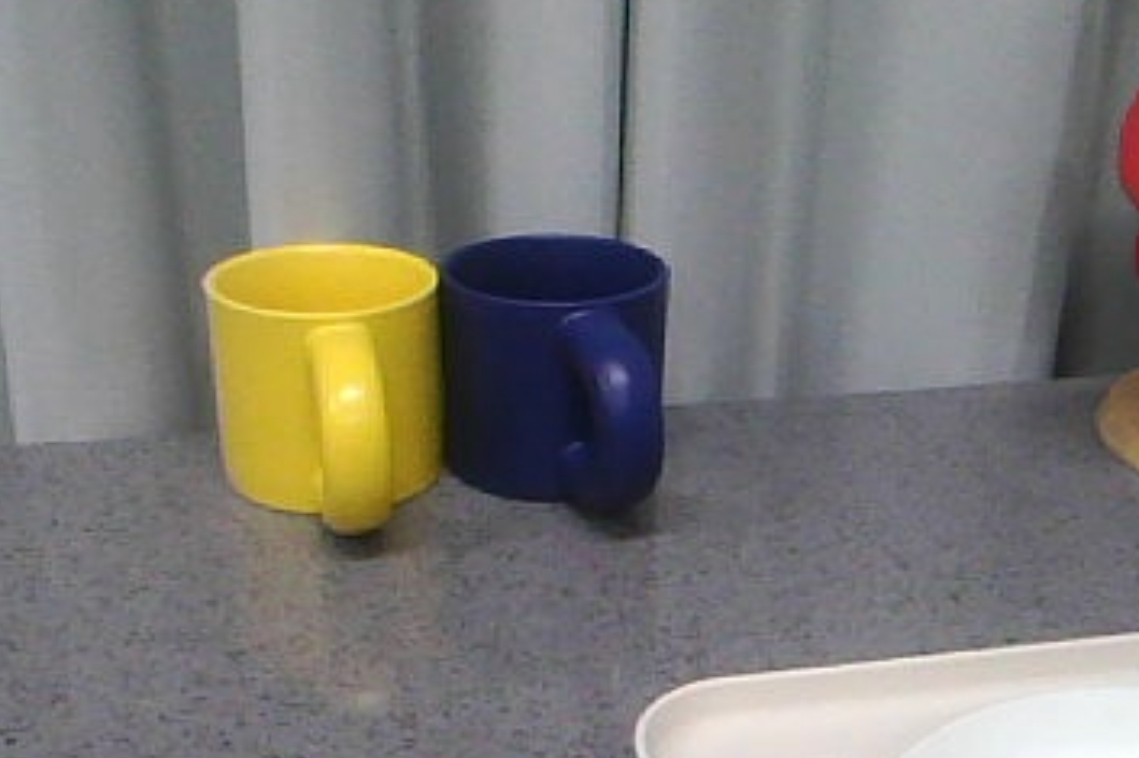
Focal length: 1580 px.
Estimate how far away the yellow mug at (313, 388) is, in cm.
59.5
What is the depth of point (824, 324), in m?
0.703
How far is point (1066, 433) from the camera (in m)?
0.667
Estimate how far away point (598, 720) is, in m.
0.478
